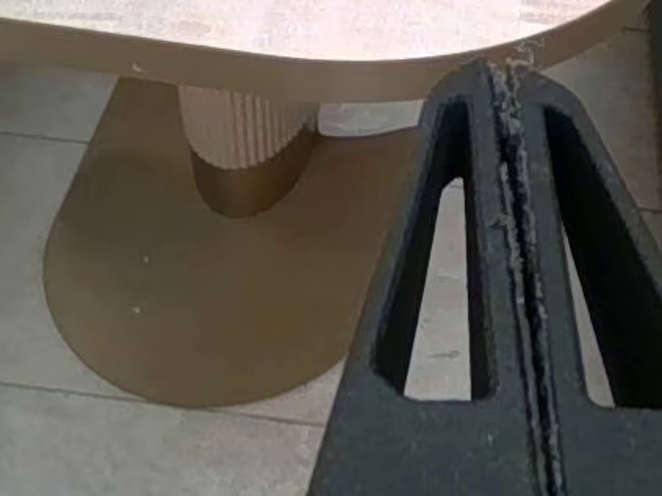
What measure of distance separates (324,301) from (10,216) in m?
0.38

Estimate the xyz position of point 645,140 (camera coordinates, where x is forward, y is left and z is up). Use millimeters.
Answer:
(1278, -407, 141)

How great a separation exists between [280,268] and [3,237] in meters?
0.32

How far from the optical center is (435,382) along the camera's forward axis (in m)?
1.13

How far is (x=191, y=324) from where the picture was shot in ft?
3.68

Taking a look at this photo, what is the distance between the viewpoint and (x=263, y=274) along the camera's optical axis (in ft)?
3.78

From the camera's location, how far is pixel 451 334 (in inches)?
45.53

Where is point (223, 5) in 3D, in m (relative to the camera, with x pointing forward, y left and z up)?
(0.332, 0.036, 0.081)

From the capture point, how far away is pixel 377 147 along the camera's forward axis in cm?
124.7

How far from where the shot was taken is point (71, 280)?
3.796ft

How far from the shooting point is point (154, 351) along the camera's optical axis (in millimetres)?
1103

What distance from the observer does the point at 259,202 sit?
1.19 metres

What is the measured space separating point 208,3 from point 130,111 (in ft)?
3.24

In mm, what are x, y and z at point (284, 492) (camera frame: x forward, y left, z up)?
(1019, 46, -235)

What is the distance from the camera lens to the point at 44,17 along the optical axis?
1.078 ft
